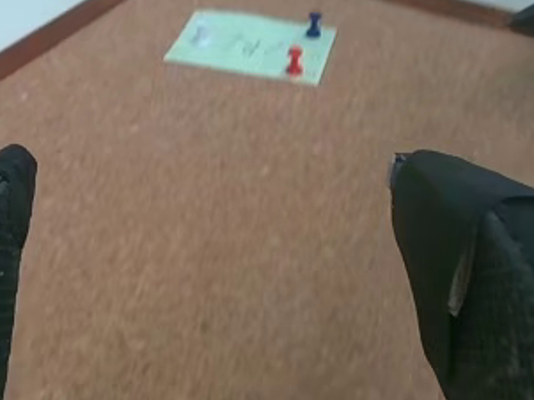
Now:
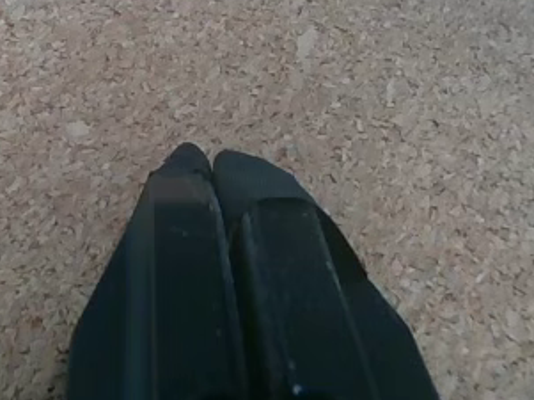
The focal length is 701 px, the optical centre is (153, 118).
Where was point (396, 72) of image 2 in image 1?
hidden
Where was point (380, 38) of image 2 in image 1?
hidden
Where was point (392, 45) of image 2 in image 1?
hidden
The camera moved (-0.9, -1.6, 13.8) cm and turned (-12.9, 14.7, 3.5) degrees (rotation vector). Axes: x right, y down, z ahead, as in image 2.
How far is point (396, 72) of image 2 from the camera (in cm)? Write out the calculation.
Same point in image 1: hidden, so can't triangulate
Estimated depth ≈ 12.6 cm
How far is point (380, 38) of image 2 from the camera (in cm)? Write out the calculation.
Same point in image 1: hidden, so can't triangulate
Estimated depth ≈ 13.1 cm
